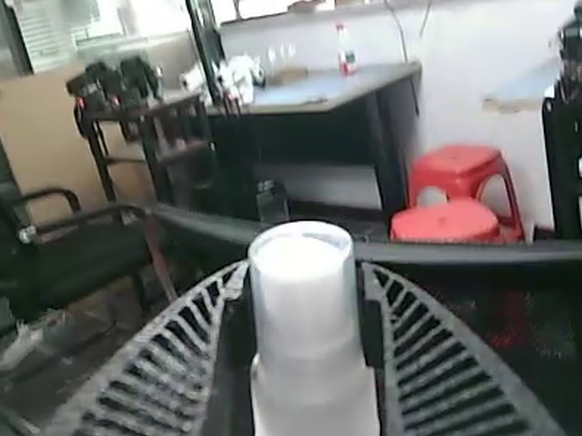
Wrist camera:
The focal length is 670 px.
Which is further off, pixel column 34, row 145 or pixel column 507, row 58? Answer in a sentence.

The more distant is pixel column 34, row 145.

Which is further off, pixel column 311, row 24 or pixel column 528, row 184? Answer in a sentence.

The more distant is pixel column 311, row 24.

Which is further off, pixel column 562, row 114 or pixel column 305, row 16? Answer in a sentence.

The more distant is pixel column 305, row 16.

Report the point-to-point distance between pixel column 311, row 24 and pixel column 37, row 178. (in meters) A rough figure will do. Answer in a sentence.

I get 1.2 m.

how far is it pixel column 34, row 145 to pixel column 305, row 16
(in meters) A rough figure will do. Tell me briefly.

~1.2 m

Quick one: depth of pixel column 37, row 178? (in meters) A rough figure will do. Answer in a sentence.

Its depth is about 2.6 m.

